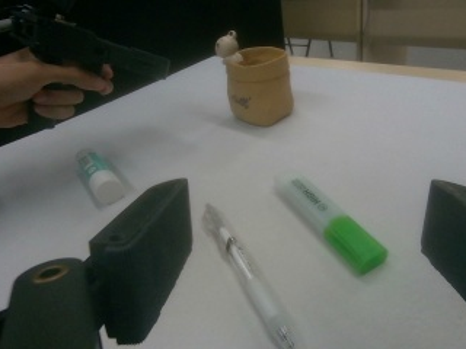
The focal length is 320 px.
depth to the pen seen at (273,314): 18.7 cm.
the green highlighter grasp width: 2.2 cm.
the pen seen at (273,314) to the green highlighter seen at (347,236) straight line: 7.0 cm.
